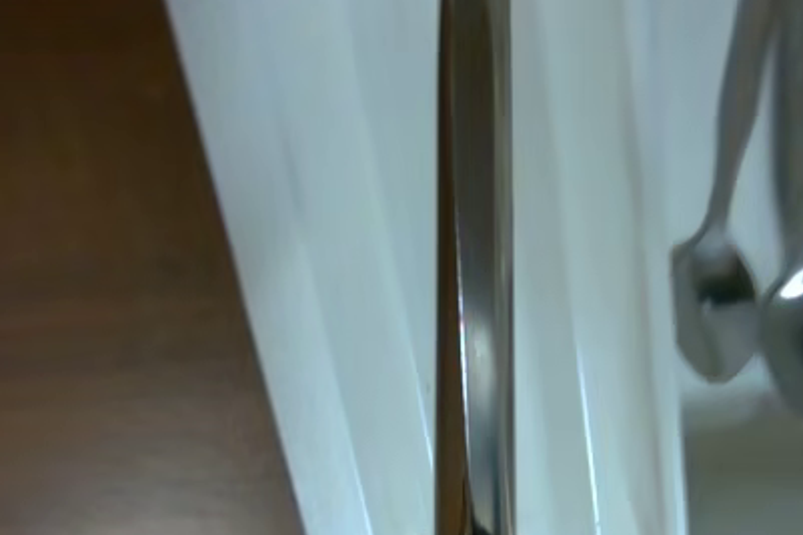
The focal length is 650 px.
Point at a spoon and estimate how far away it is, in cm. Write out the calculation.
Location: (713, 289)
Opposite edges: (708, 379), (727, 55)
Size in pixels = √((727 - 708)² + (379 - 55)²) = 325 px
Real size ≈ 9.1 cm
Distance from the camera = focal length × real size / size in pixels = 650 × 9.1 / 325 = 18.2 cm
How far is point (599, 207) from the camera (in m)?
0.18
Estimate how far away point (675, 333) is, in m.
0.19
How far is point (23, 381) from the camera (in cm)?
20.7
